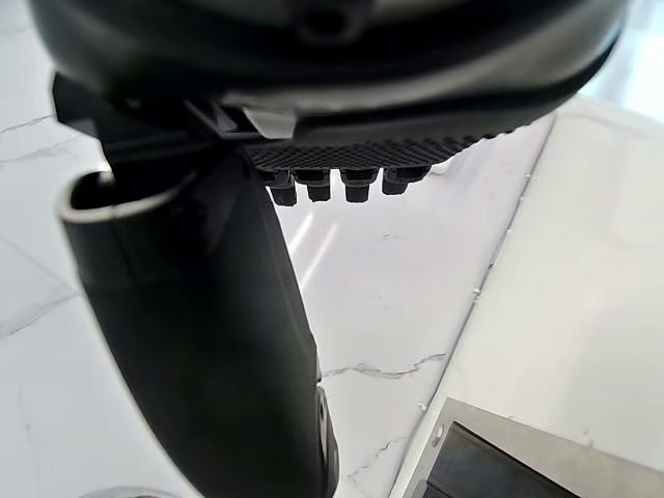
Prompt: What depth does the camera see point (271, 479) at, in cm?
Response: Roughly 7 centimeters from the viewpoint.

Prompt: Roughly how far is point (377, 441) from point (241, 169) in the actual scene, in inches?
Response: Roughly 20 inches.

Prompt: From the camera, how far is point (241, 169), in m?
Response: Close to 0.06 meters.

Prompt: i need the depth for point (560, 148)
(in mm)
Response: 570 millimeters.

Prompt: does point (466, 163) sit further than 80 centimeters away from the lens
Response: no

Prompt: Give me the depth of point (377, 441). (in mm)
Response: The camera is 457 millimeters from point (377, 441).

